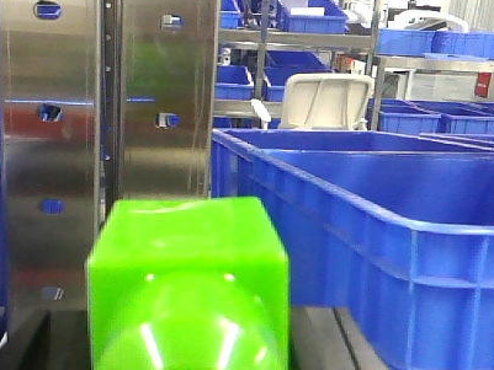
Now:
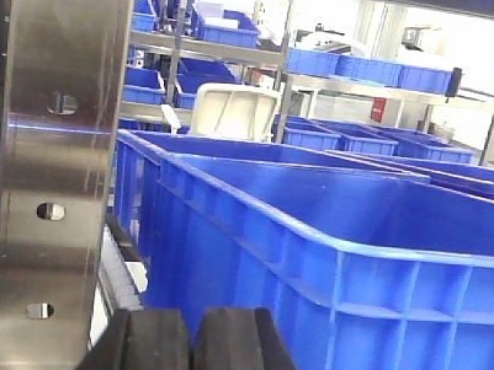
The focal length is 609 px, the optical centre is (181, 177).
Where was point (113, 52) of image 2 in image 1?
[204, 74]
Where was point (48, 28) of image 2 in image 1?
[151, 61]
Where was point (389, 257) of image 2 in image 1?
[461, 233]
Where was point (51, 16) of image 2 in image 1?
[152, 51]
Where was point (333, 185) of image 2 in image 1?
[425, 168]
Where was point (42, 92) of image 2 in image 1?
[149, 113]
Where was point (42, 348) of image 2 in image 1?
hidden
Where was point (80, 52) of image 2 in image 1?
[177, 77]
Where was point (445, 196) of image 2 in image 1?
out of view
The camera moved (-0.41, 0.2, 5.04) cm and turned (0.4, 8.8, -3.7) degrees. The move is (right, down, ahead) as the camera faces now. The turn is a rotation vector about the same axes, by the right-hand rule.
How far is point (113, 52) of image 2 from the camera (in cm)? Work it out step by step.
Match in image 1: (204, 74)
Lens distortion: small
Without the rotation = (204, 74) rotated by (-0.4, -8.8, 3.7) degrees = (117, 77)
Disparity in y = 77 - 52 = 25 px
Pixels from centre = 77 - 177 = -100 px
Depth = (focal length × move down - pixels from centre × move ahead) / disparity = (609 × 0.2 - (-100) × 5.04) / 25 = (121.8 - (-504)) / 25 = 625.8 / 25 = 25.0 cm
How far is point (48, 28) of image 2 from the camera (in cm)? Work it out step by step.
Match in image 1: (151, 61)
Lens distortion: small
Without the rotation = (151, 61) rotated by (-0.4, -8.8, 3.7) degrees = (64, 58)
Disparity in y = 58 - 28 = 30 px
Pixels from centre = 58 - 177 = -119 px
Depth = (focal length × move down - pixels from centre × move ahead) / disparity = (609 × 0.2 - (-119) × 5.04) / 30 = (121.8 - (-599.76)) / 30 = 721.56 / 30 = 24.1 cm
